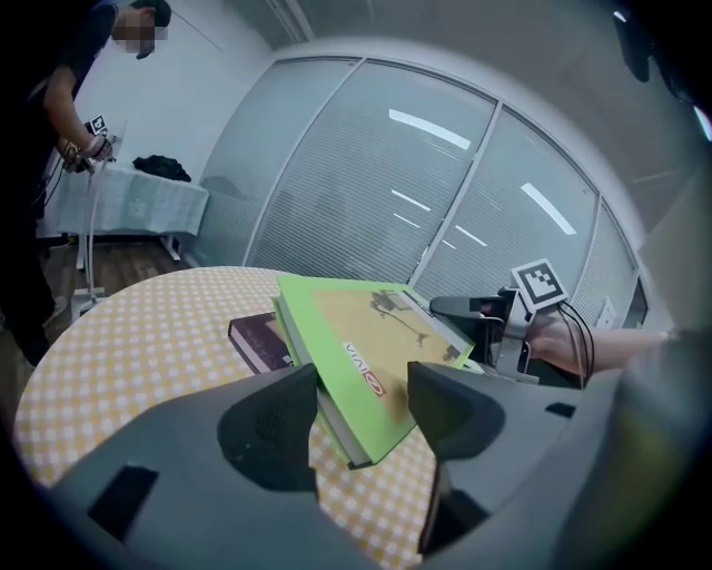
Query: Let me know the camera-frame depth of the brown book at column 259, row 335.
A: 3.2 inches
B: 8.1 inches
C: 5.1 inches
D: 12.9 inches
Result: B
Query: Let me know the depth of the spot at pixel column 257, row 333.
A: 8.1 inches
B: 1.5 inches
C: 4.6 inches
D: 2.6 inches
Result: A
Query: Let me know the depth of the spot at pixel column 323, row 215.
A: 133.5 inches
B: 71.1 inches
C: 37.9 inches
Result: C
